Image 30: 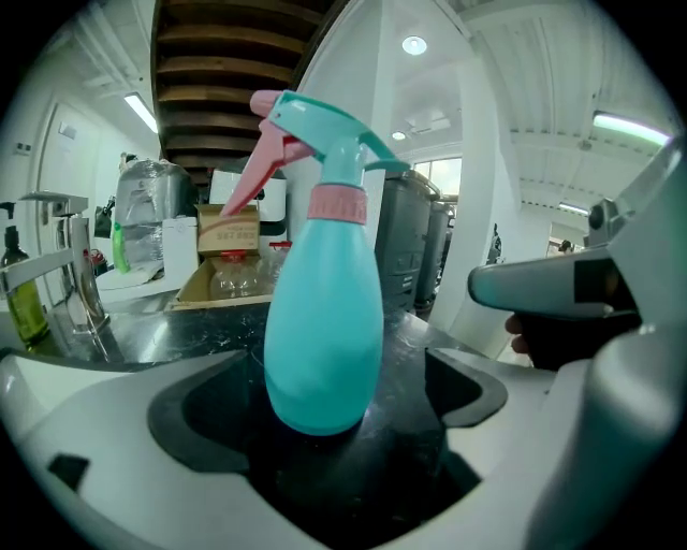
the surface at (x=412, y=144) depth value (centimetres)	527.3
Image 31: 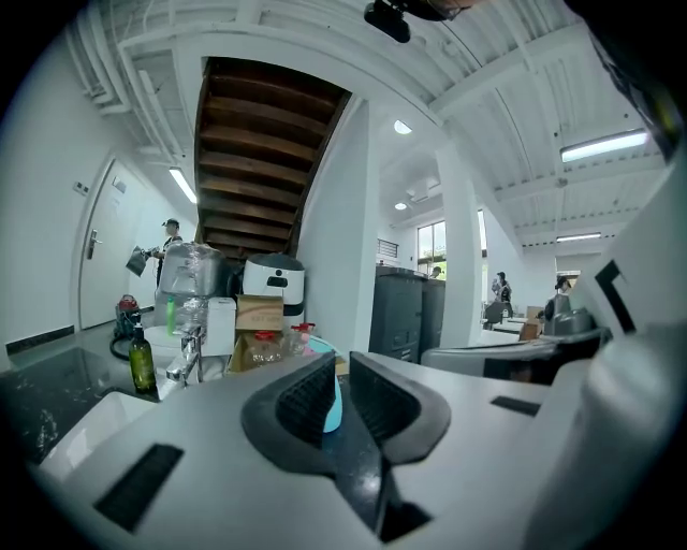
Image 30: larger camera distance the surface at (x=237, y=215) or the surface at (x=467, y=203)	surface at (x=467, y=203)
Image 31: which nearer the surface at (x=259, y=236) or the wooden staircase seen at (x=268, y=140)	wooden staircase seen at (x=268, y=140)
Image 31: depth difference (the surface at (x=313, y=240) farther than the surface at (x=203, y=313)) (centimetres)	63.2
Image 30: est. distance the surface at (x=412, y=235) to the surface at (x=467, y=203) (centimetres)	48.9
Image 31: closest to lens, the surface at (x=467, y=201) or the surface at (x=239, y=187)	surface at (x=467, y=201)
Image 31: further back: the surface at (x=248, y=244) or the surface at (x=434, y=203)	surface at (x=434, y=203)
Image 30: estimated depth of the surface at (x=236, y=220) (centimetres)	70.3
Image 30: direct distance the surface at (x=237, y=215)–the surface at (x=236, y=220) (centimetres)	3.0
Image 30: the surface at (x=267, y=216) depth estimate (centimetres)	95.8
